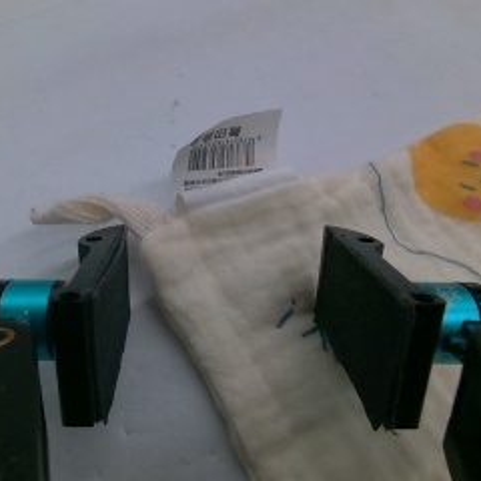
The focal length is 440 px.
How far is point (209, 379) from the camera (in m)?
0.10
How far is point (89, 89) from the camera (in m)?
0.15
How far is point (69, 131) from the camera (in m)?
0.14
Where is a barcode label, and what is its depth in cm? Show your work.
Pixel: (225, 155)
Endpoints: (190, 157), (254, 151)
Span in pixels = sqrt((254 - 190)**2 + (157 - 151)**2) = 64 px
Real span ~ 1.5 cm
Depth = focal length * real span / span in pixels = 440 * 1.5 / 64 = 10.3 cm
